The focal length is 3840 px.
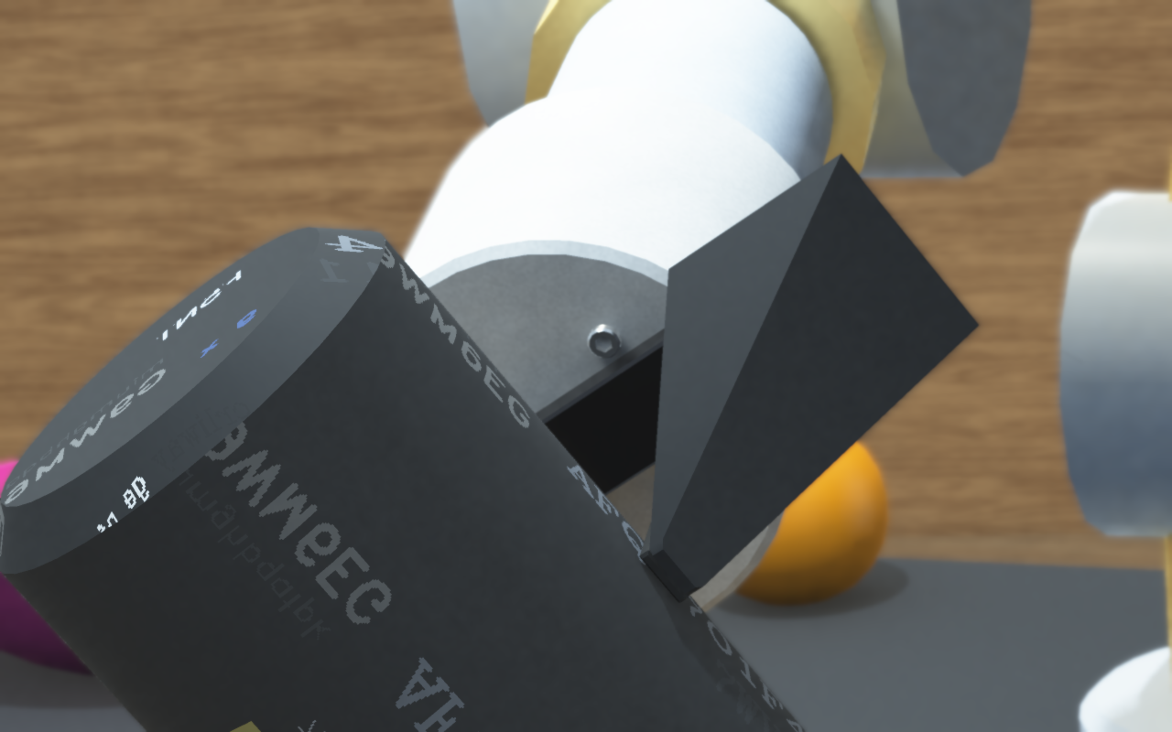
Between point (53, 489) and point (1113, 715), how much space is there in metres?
0.498

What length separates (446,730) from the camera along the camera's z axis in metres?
0.476

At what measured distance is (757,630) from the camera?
114.6cm

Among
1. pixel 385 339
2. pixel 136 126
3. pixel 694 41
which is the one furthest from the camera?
pixel 136 126

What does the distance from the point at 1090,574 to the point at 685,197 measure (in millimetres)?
617

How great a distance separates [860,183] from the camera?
1.773 ft

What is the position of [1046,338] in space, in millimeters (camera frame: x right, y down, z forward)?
(517, -31, 4317)

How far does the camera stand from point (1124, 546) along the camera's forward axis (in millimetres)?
4293

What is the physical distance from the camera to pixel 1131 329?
89.5 cm

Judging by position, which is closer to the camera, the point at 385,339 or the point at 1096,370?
the point at 385,339

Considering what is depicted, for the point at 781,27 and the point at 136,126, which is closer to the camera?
the point at 781,27

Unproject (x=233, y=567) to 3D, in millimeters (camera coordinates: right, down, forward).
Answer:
(-43, 25, 469)

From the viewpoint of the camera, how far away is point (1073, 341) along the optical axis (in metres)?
0.900

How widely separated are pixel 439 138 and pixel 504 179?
384.1 cm

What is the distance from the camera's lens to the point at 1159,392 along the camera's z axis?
2.925 feet

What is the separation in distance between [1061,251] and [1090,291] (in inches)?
134.45

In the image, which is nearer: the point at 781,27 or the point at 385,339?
the point at 385,339

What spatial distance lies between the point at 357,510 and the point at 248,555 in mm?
14

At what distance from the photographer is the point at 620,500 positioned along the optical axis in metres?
0.578

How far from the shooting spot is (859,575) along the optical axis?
1.157 meters

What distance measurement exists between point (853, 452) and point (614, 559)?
66.7cm

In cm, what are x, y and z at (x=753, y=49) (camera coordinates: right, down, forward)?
(2.9, -5.5, 66.2)

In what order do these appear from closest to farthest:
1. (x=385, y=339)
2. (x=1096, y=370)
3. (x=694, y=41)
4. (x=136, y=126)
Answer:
(x=385, y=339), (x=694, y=41), (x=1096, y=370), (x=136, y=126)
